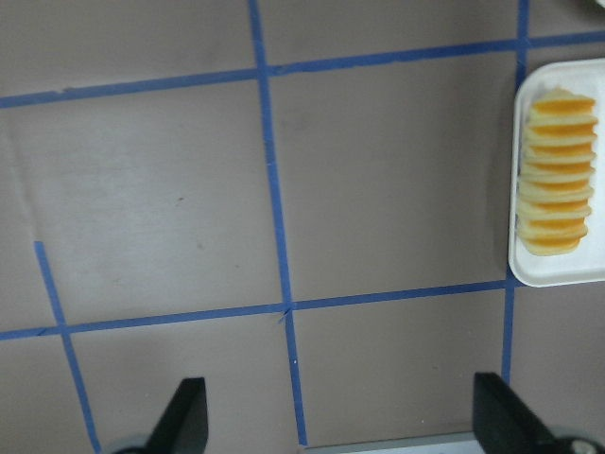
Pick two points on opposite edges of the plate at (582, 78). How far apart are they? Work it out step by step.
True size ≈ 22.1 cm
Edges: (556, 63), (556, 285)
Apparent size = 285 - 63 = 222 px
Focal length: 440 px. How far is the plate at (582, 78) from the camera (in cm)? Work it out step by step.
Distance = focal length · true size / apparent size = 440 · 22.1 / 222 = 43.8 cm
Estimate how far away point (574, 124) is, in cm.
37.9
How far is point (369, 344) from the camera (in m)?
0.49
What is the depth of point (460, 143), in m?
0.42
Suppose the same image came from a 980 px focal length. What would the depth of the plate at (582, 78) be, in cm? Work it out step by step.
Distance = focal length · true size / apparent size = 980 · 22.1 / 222 = 97.6 cm
